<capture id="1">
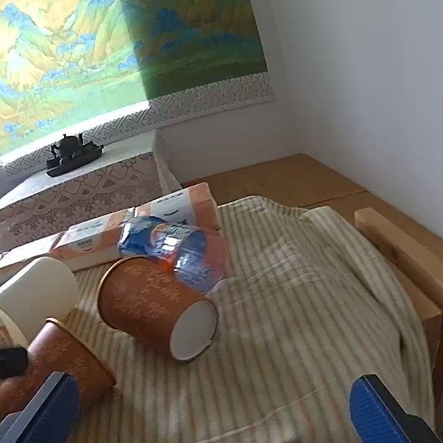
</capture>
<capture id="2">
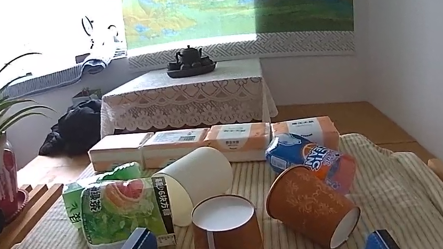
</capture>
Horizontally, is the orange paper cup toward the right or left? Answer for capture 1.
left
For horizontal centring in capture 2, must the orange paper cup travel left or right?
left
